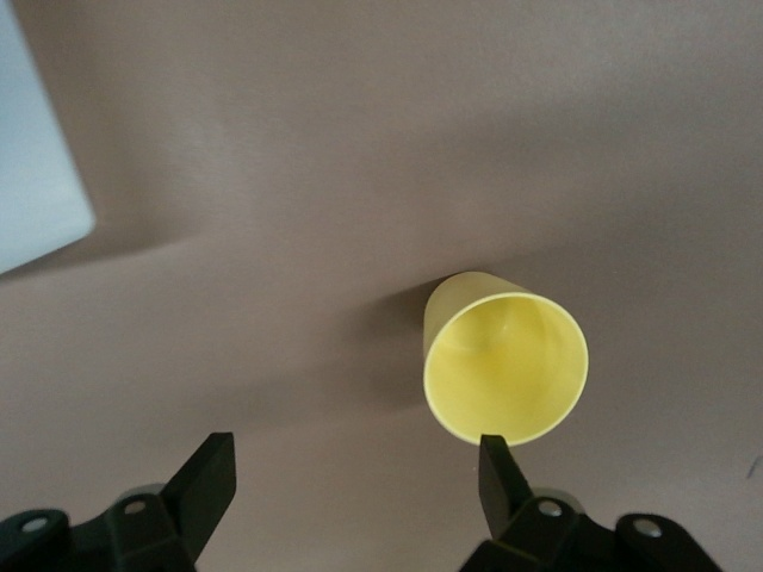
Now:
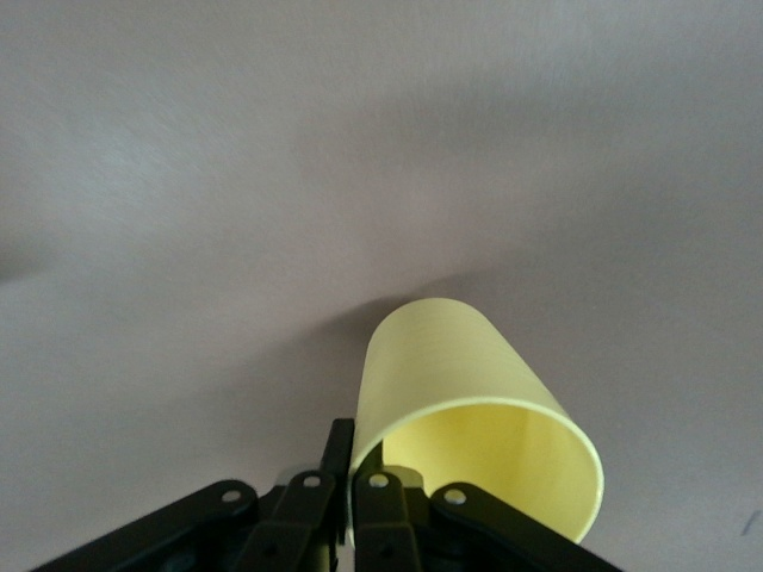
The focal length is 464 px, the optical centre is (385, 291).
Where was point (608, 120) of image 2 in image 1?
[626, 124]
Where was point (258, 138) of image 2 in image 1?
[358, 137]
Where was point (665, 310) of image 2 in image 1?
[675, 277]
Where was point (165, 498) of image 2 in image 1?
[267, 423]
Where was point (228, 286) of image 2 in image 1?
[329, 250]
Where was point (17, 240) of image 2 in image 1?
[179, 212]
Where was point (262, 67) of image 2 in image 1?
[365, 85]
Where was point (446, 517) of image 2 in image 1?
on the gripper
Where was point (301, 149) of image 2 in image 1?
[390, 145]
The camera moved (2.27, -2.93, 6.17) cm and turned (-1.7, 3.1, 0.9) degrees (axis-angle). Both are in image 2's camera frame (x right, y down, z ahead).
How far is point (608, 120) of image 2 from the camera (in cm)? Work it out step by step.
In image 1: (626, 124)
Lens distortion: small
Without the rotation = (626, 124) rotated by (1.7, -3.1, -0.9) degrees = (595, 109)
Parallax in x = 595 - 608 = -13 px
Pixels from centre = 595 - 385 = 210 px
Depth = (focal length × move right - pixels from centre × move ahead) / parallax = (464 × 2.27 - 210 × 6.17) / (-13) = (1053.28 - 1295.7) / (-13) = -242.42 / (-13) = 18.6 cm
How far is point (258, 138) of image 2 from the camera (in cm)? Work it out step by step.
In image 1: (358, 137)
Lens distortion: small
Without the rotation = (358, 137) rotated by (1.7, -3.1, -0.9) degrees = (330, 121)
Parallax in x = 330 - 258 = 72 px
Pixels from centre = 330 - 385 = -55 px
Depth = (focal length × move right - pixels from centre × move ahead) / parallax = (464 × 2.27 - (-55) × 6.17) / 72 = (1053.28 - (-339.35)) / 72 = 1392.63 / 72 = 19.3 cm
